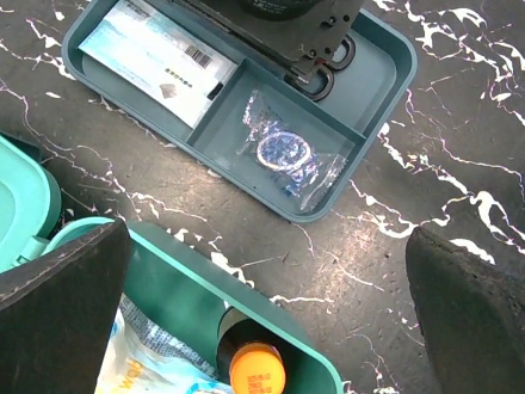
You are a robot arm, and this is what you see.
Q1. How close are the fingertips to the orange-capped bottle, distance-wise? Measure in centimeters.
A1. 12

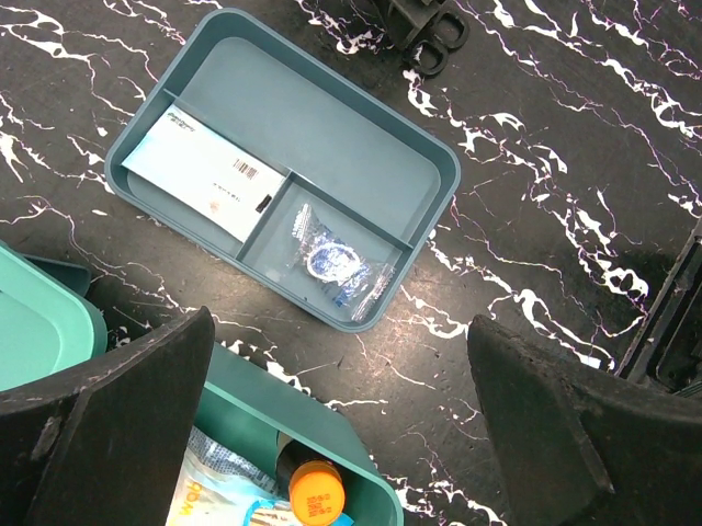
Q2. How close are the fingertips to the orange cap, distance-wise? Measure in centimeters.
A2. 12

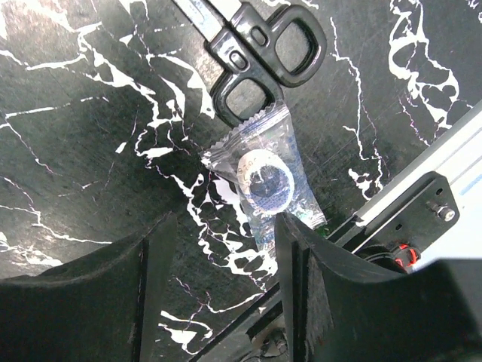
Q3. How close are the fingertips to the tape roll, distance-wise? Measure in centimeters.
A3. 3

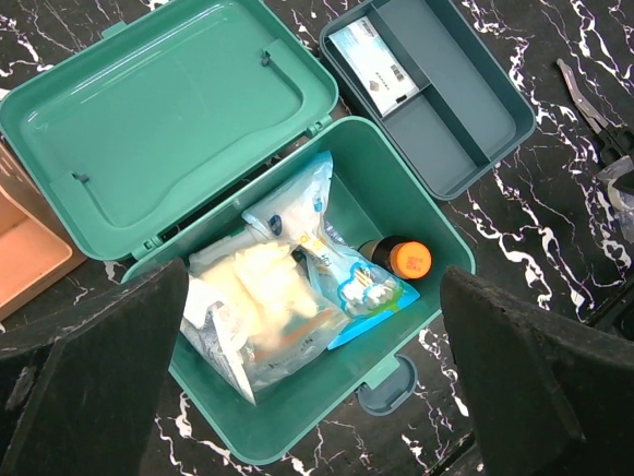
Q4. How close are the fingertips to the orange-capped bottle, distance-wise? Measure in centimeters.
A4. 20

